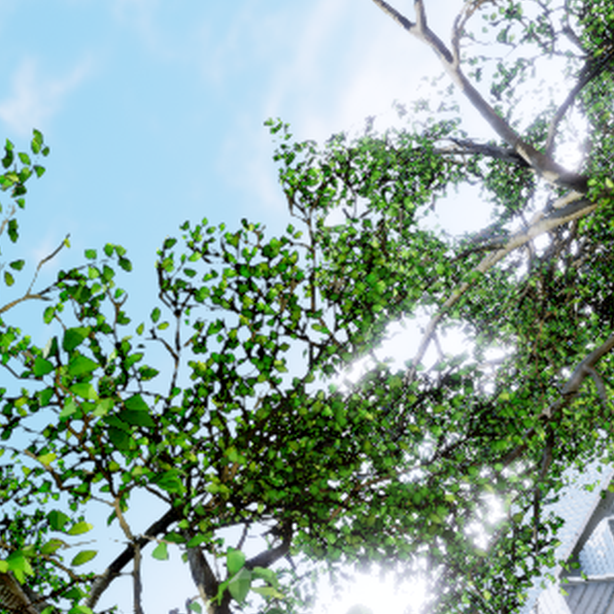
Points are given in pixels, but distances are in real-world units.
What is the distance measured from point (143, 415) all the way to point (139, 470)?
88.9 inches

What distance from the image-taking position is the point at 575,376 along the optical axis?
1165 centimetres

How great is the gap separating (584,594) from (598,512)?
45.0ft

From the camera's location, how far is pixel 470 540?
6.60m

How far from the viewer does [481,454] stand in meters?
23.1

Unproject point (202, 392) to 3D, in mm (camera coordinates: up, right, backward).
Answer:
(-873, -1065, -6348)

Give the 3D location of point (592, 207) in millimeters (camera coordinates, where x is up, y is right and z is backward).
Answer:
(1719, 5107, -13502)

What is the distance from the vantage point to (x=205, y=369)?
6907mm

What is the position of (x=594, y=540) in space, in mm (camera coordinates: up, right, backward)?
(-10664, 12449, -30794)

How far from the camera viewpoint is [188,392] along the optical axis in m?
6.78

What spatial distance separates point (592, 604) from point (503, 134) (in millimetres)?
16215

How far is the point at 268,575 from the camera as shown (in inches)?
89.1

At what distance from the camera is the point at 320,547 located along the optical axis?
20.5 feet

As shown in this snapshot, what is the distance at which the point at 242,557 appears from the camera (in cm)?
255

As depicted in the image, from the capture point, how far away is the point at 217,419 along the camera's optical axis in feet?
21.9
